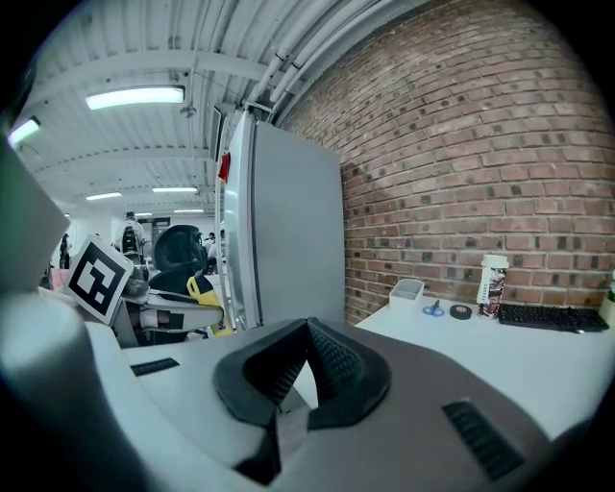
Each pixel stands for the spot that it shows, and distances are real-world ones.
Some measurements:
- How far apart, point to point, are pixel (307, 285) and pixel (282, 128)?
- That's roughly 1.832 m.
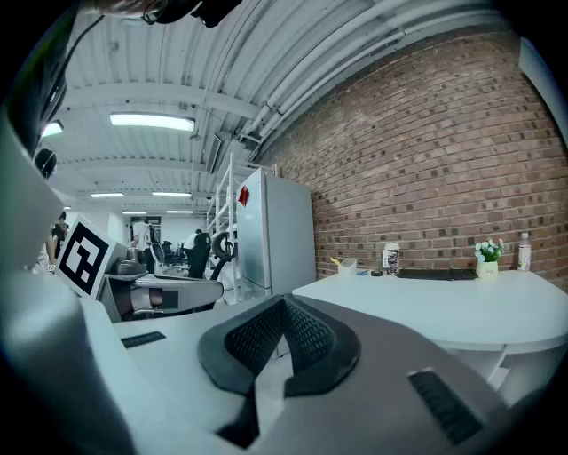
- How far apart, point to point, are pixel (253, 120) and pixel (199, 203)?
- That's roughly 3.218 m.
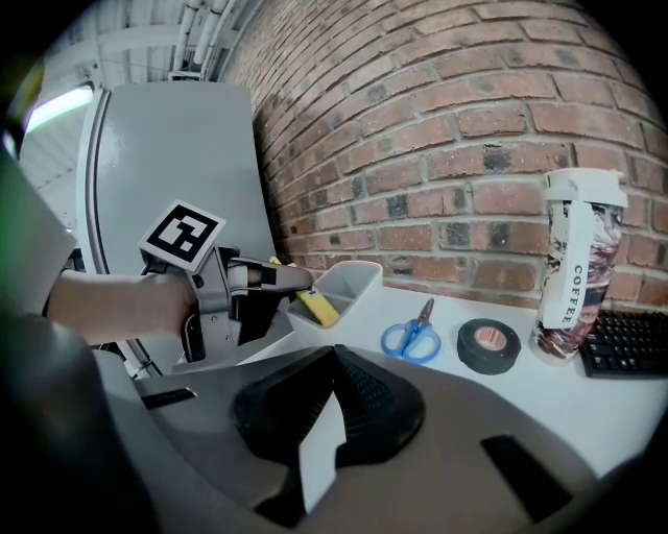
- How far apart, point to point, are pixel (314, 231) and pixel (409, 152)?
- That's roughly 0.309 m.
